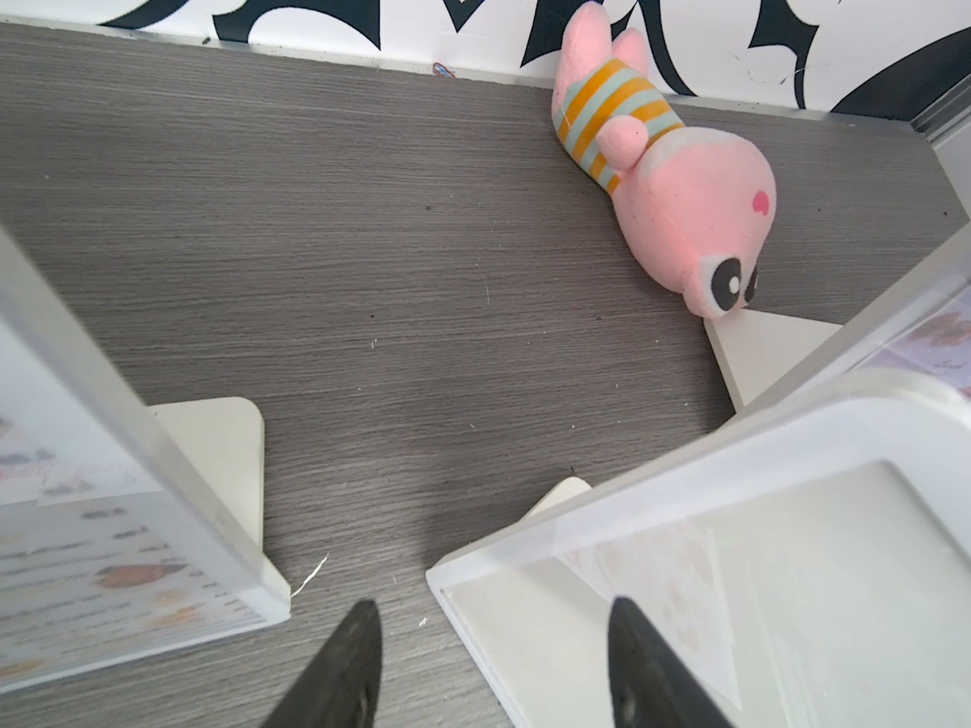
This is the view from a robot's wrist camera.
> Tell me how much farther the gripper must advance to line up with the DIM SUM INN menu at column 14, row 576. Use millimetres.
About 11 mm.
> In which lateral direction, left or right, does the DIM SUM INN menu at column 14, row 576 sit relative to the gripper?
Left.
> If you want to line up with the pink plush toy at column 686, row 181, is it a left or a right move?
Right.
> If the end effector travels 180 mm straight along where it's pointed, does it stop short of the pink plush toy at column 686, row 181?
Yep.
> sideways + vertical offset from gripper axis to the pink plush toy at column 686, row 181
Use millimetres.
Right: 120 mm; up: 67 mm.
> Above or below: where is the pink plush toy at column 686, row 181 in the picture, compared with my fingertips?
Above.
